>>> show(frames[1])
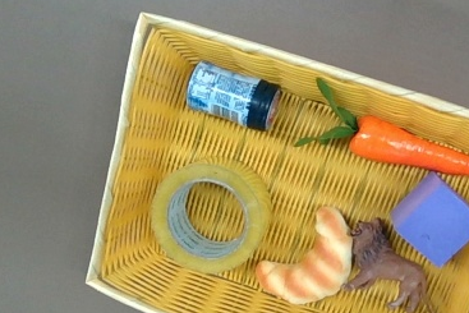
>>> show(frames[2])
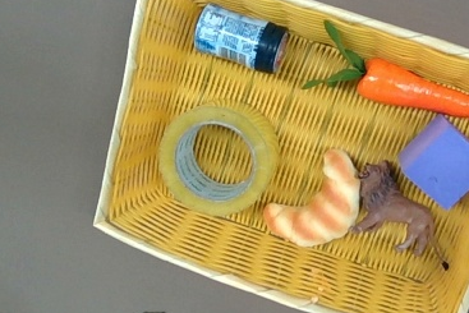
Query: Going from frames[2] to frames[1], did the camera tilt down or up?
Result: Up.
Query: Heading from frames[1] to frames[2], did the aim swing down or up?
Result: Down.
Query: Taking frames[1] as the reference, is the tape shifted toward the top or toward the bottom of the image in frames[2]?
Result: Toward the top.
